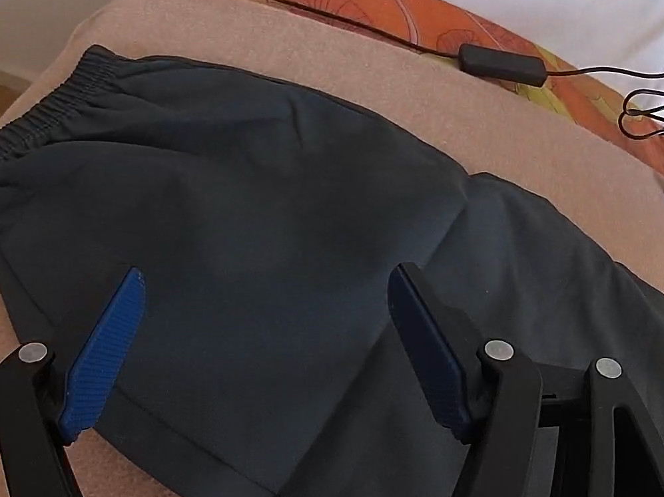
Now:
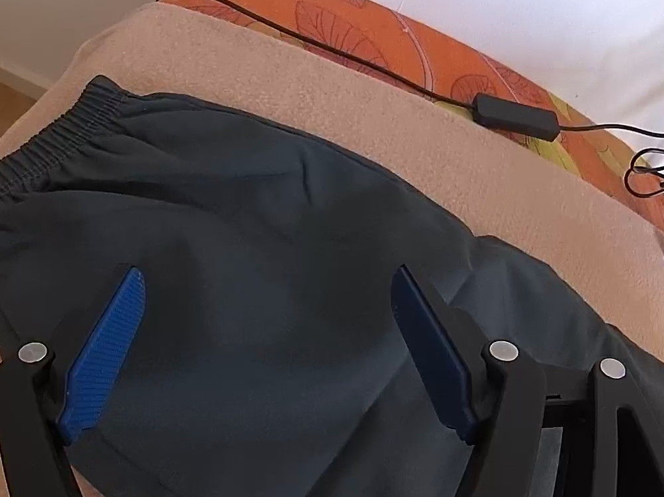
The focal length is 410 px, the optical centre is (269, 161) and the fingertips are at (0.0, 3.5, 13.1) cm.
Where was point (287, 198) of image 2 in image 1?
[279, 142]
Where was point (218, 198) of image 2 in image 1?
[211, 144]
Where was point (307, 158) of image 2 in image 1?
[297, 105]
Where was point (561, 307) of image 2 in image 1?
[563, 240]
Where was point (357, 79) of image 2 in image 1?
[343, 36]
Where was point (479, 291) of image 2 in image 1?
[477, 220]
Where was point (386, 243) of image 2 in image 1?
[378, 180]
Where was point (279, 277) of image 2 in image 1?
[274, 212]
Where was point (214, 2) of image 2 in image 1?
out of view
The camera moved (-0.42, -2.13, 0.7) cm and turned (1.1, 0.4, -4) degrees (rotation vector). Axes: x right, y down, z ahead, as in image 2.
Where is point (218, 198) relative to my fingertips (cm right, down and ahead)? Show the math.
Match in image 1: (211, 144)
Lens distortion: small
Corrected for the turn = (211, 144) rotated by (-1.1, -0.4, 4) degrees = (209, 148)
Shift in y = 148 - 198 = -50 px
Pixels from centre = 148 - 161 = -13 px
Depth = (focal length * move down - pixels from centre * move ahead) / shift = (410 * (-2.13) - (-13) * 0.7) / (-50) = (-873.3 - (-9.1)) / (-50) = -864.2 / (-50) = 17.3 cm
Right of the camera = (x - centre x) * depth / focal length = (218 - 269) * 17.3 / 410 = -2.2 cm
Down from the camera = (y - centre y) * depth / focal length = (198 - 161) * 17.3 / 410 = 1.6 cm
Offset = (right, down, depth) - fingertips = (-2.2, 1.6, 17.3) - (0.0, 3.5, 13.1) = (-2.2, -1.9, 4.2) cm
Between the fingers? no
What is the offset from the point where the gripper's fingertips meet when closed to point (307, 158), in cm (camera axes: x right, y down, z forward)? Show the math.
Match in image 1: (297, 105)
Lens distortion: small
Corrected for the turn = (297, 105) rotated by (-1.1, -0.4, 4) degrees = (298, 115)
Shift in y = 115 - 158 = -43 px
Pixels from centre = 115 - 161 = -46 px
Depth = (focal length * move down - pixels from centre * move ahead) / shift = (410 * (-2.13) - (-46) * 0.7) / (-43) = (-873.3 - (-32.2)) / (-43) = -841.1 / (-43) = 19.6 cm
Right of the camera = (x - centre x) * depth / focal length = (307 - 269) * 19.6 / 410 = 1.8 cm
Down from the camera = (y - centre y) * depth / focal length = (158 - 161) * 19.6 / 410 = -0.1 cm
Offset = (right, down, depth) - fingertips = (1.8, -0.1, 19.6) - (0.0, 3.5, 13.1) = (1.8, -3.6, 6.5) cm
Between the fingers? no
